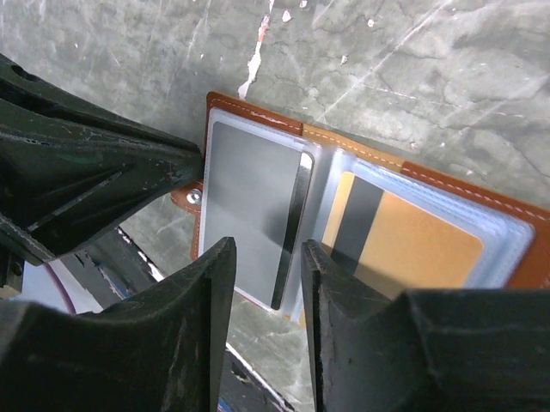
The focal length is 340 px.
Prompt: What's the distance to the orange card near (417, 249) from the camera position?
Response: 12.1 cm

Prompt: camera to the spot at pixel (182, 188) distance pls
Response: 18.8 cm

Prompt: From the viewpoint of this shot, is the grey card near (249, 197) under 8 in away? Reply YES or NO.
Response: YES

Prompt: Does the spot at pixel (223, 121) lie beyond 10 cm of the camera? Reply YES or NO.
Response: YES

